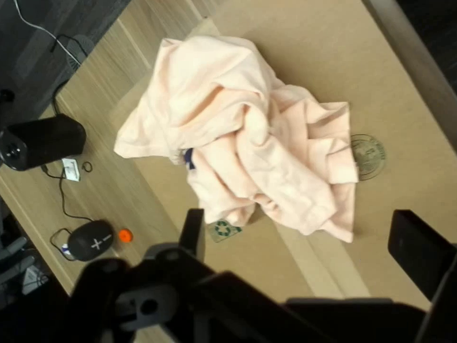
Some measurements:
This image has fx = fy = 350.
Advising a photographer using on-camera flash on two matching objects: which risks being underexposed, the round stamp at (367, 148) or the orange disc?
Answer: The orange disc.
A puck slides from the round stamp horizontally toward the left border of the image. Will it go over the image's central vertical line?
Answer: Yes.
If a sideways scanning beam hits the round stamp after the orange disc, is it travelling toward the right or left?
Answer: Right.
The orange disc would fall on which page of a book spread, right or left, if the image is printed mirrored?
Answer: Right.
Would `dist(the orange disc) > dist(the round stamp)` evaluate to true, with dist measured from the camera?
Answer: Yes.
